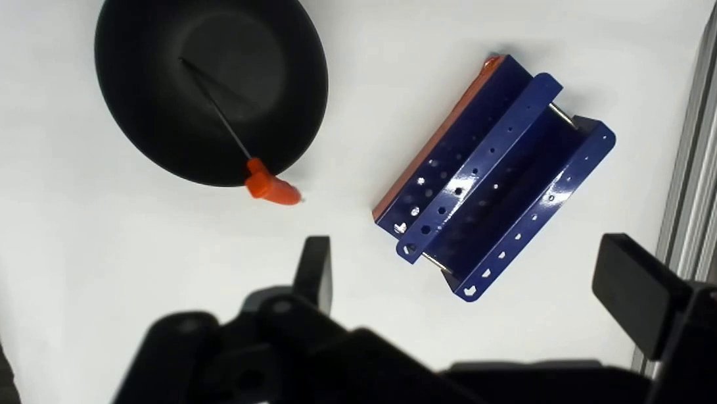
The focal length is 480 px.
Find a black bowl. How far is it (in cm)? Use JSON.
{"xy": [249, 40], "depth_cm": 40.4}
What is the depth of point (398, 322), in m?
0.529
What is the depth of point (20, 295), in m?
0.471
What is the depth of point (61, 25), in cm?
40.6
